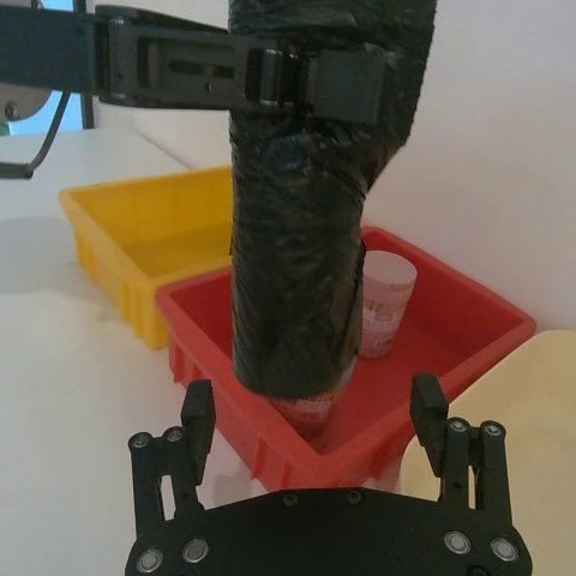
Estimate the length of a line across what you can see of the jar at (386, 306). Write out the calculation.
Physical size ≈ 8.3 cm
Opposite edges: (383, 353), (391, 254)
Size in pixels = √((391 − 383)² + (353 − 254)²) = 99 px
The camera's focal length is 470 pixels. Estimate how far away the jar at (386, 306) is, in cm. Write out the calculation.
Distance from the camera = focal length × physical size / size in pixels = 470 × 8.3 / 99 = 39.4 cm
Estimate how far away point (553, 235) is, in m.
0.360
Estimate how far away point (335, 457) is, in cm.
23.4
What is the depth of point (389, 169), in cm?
45.0
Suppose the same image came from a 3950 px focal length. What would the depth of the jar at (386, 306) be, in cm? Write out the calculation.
Distance from the camera = focal length × physical size / size in pixels = 3950 × 8.3 / 99 = 331.2 cm
